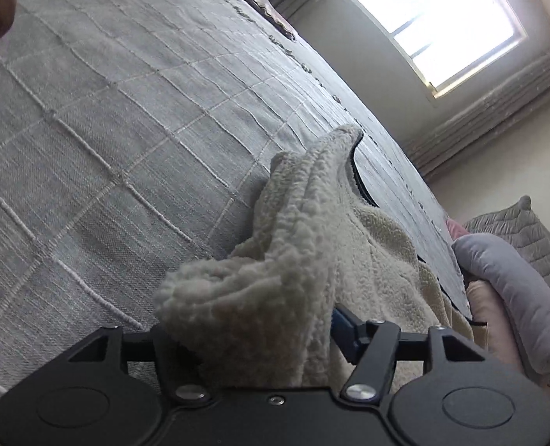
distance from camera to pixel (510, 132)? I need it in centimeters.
196.7

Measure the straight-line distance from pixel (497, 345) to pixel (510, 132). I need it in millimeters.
2357

